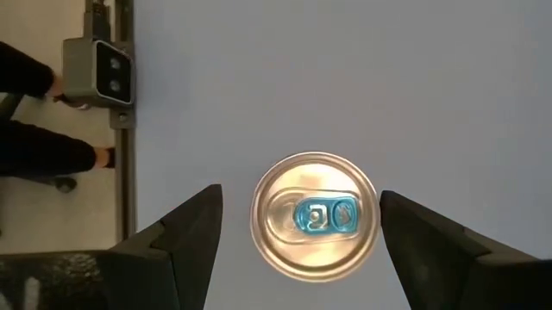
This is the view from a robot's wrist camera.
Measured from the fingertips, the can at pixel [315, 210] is 1.3 cm away.
